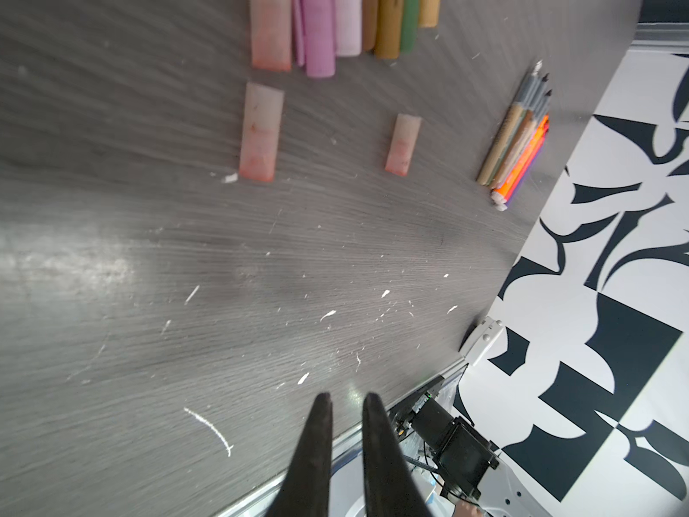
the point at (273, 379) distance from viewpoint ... 223 mm
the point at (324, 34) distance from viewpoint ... 119 mm
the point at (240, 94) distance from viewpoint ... 120 mm
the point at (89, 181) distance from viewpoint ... 100 mm
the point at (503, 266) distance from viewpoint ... 605 mm
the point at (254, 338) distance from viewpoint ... 189 mm
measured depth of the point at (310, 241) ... 185 mm
